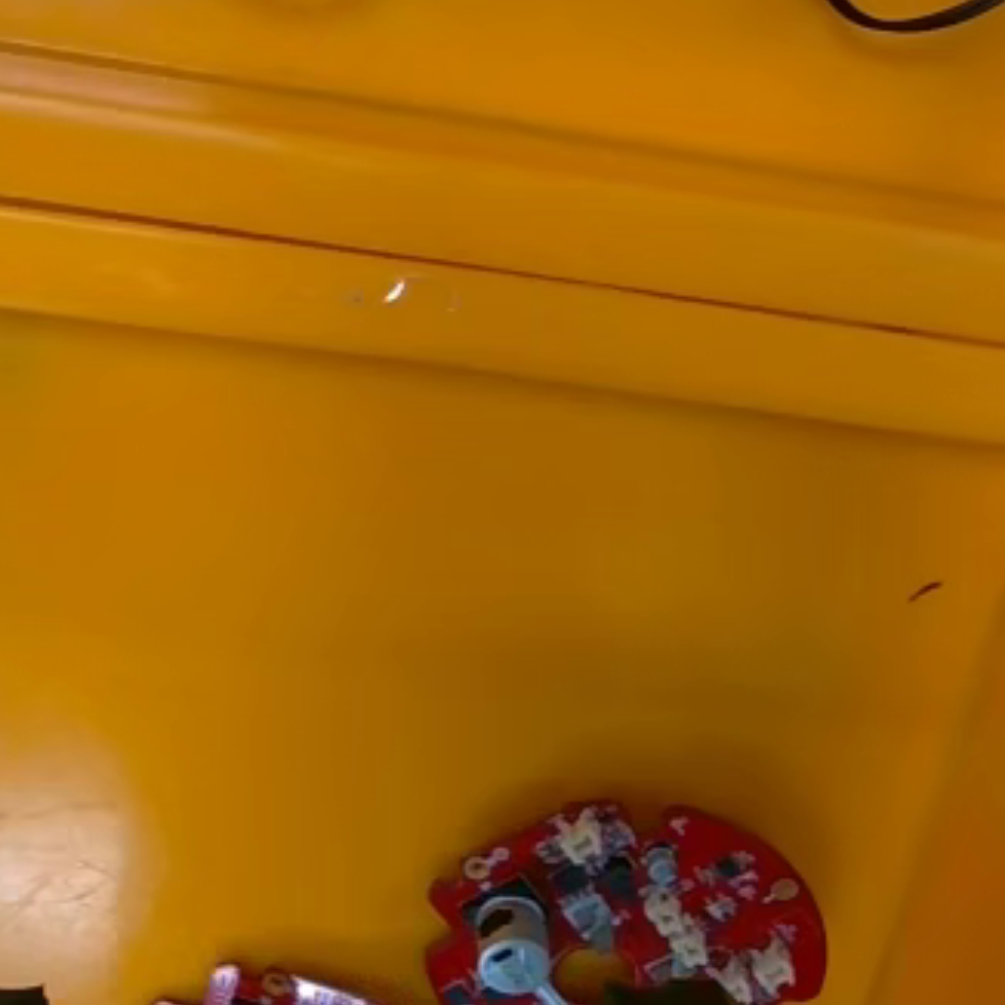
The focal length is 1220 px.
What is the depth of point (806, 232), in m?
0.179
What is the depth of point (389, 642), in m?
0.267
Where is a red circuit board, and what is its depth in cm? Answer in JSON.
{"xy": [685, 895], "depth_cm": 27.4}
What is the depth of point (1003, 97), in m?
0.237
